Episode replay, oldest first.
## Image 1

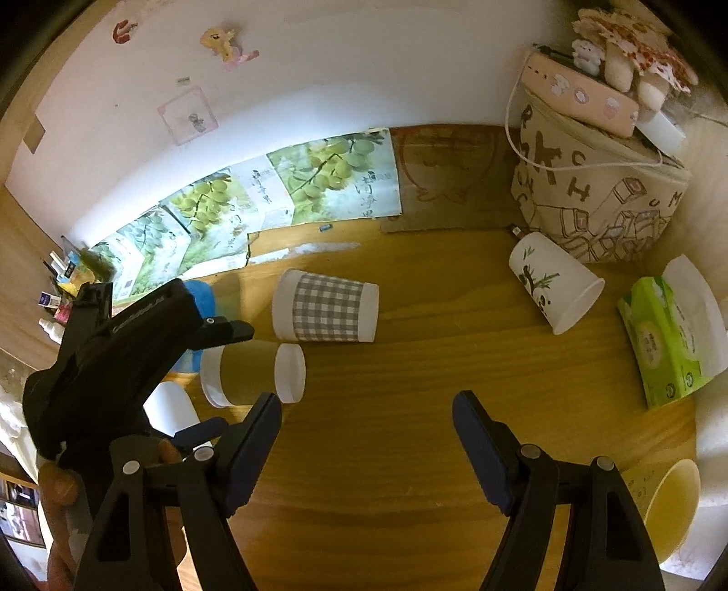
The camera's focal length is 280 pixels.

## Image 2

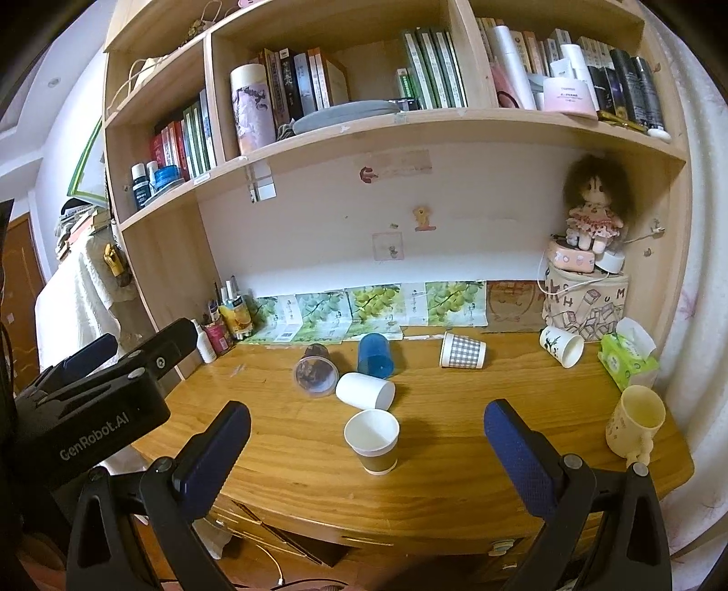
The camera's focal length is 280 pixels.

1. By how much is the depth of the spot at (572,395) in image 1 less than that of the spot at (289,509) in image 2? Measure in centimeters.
12
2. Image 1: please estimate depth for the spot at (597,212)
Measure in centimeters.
19
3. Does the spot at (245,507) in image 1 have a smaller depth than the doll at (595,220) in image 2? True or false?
True.
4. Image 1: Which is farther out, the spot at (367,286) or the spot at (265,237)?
spot at (265,237)
